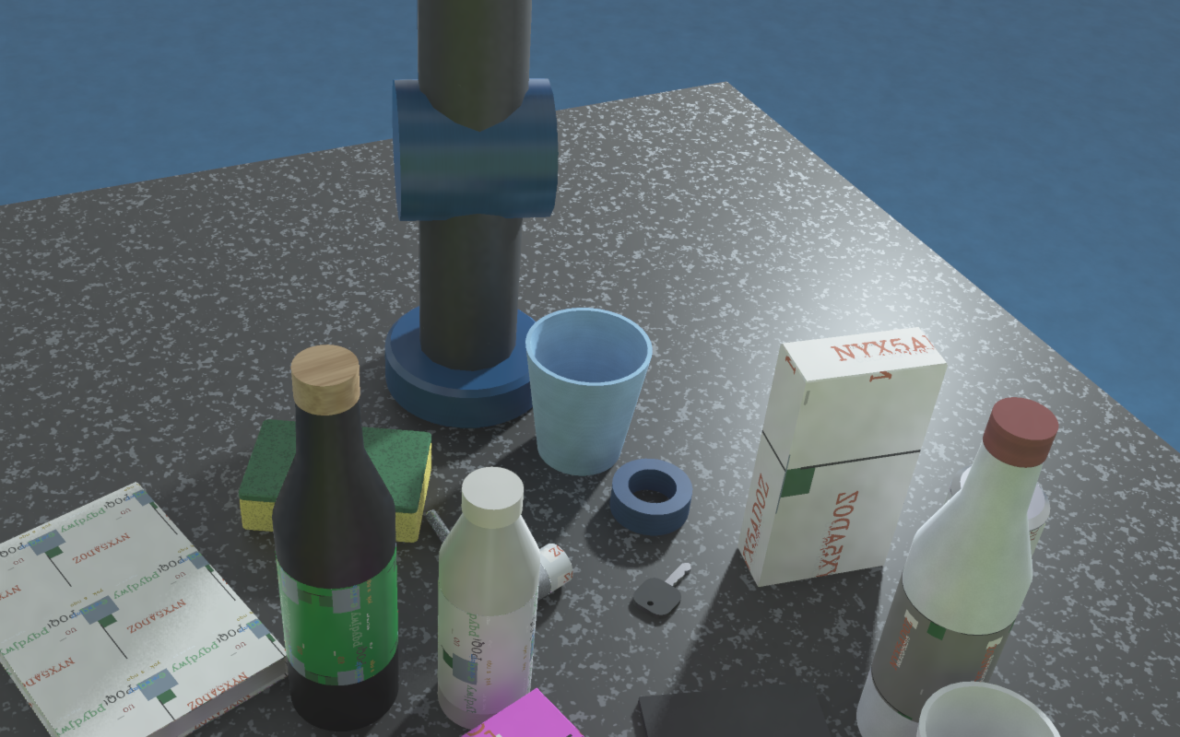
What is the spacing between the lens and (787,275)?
3.573 feet

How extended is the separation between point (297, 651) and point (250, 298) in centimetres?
40.2

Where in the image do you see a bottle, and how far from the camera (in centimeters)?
(336, 554), 62.2 centimeters

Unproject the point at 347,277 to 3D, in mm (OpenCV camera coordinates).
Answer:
(-193, -72, 1038)

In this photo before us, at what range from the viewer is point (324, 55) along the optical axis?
3.21 m

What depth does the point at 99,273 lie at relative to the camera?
1016 mm

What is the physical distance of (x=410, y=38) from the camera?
3.32 meters

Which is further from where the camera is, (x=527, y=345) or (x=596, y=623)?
(x=527, y=345)

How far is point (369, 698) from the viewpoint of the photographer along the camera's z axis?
0.70 m

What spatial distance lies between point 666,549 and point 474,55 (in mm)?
328

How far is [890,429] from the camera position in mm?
754

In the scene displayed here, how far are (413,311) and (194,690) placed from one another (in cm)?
34.0

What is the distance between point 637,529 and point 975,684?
9.99 inches

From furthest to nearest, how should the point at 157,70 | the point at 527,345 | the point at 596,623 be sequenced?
1. the point at 157,70
2. the point at 527,345
3. the point at 596,623

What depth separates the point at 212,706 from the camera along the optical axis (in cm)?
70.3

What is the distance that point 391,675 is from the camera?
27.82 inches

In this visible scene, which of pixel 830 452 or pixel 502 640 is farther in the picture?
pixel 830 452

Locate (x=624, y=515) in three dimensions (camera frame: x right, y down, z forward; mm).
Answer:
(22, 95, 840)
